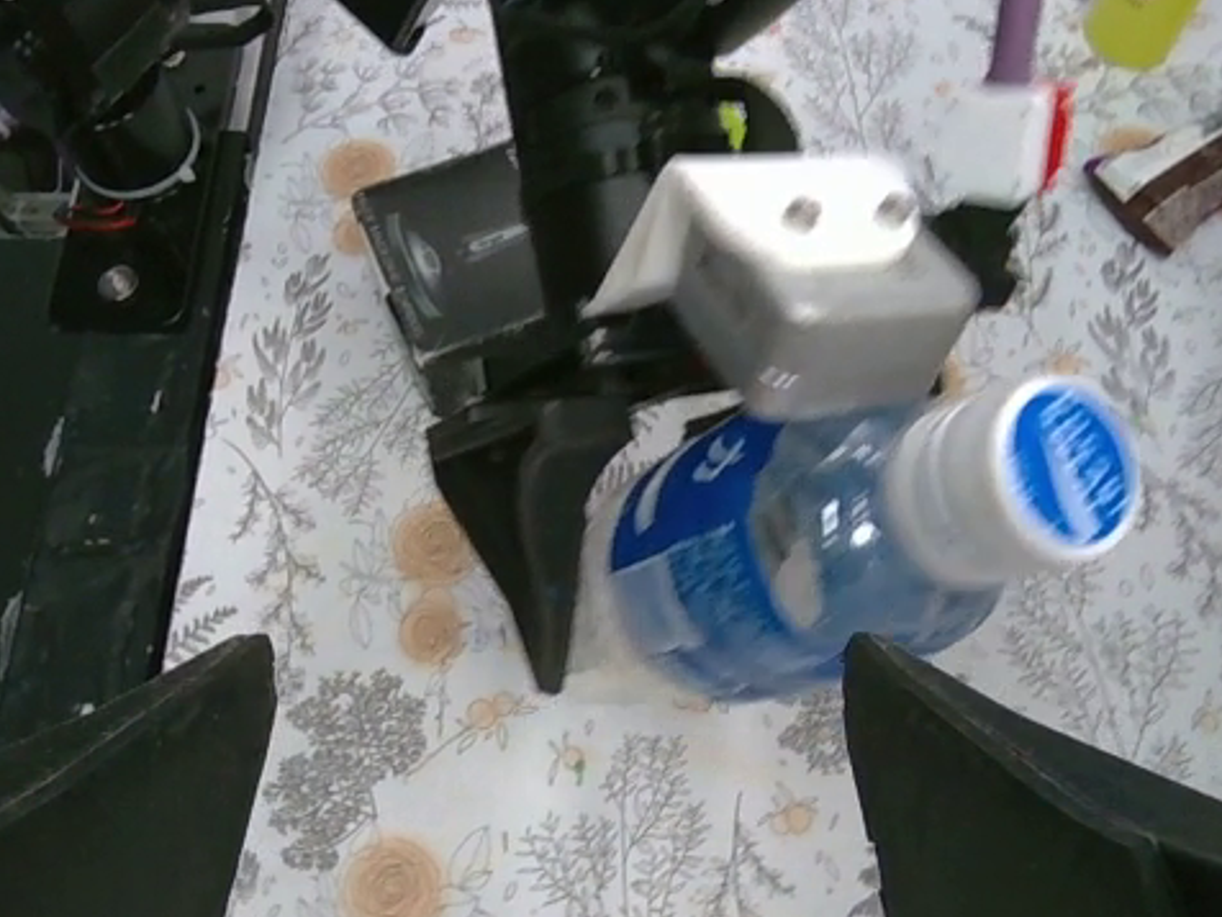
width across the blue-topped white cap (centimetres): 3.7
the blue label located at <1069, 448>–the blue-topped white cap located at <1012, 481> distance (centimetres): 1.2
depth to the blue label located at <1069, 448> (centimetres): 15.2
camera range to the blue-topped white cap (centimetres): 14.8
